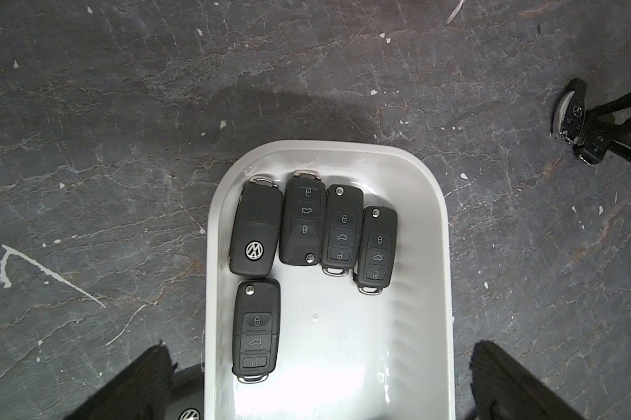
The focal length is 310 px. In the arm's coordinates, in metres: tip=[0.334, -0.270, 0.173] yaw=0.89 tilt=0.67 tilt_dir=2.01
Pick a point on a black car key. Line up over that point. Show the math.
Black car key: pixel (255, 320)
Going straight down, the gripper lands at: (258, 288)
Gap right in the picture ~ -0.001 m
Gap up in the picture ~ -0.020 m
Picture right, in the arm's axes = (cos(yaw), sin(yaw)) = (cos(0.89), sin(0.89)) = (0.629, 0.777)
Picture up, in the arm's axes = (-sin(yaw), cos(yaw)) = (-0.777, 0.629)
Move = gap right * picture right + gap up * picture up = -0.001 * (0.629, 0.777) + (-0.020) * (-0.777, 0.629) = (0.015, -0.013) m
Goal = tip + move = (0.334, -0.270) + (0.015, -0.013) = (0.349, -0.283) m
Length of the move = sqrt(0.015**2 + (-0.013)**2) = 0.01985 m
Lined up already (within 0.02 m)? 0.01985 < 0.02, so yes
